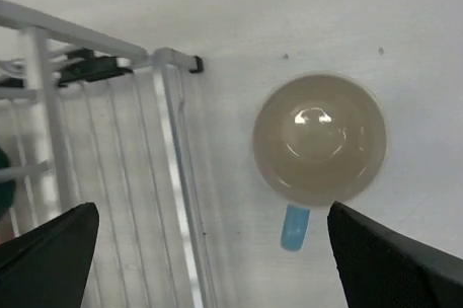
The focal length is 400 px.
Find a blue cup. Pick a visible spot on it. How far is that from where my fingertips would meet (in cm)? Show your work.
Where the fingertips would meet: pixel (209, 197), depth ~ 14.9 cm
Blue cup: pixel (319, 139), depth ~ 24.1 cm
Forward = object depth - fingertip depth = 24.1 - 14.9 = 9.2 cm
Right of the fingertips ~ 6.5 cm
Down from the fingertips ~ -2.4 cm
Straight-line distance = sqrt(forward**2 + right**2 + down**2) = sqrt(9.2**2 + 6.5**2 + (-2.4)**2) = 11.5 cm
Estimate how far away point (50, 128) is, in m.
0.155
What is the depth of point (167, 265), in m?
0.372
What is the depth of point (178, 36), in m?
0.351
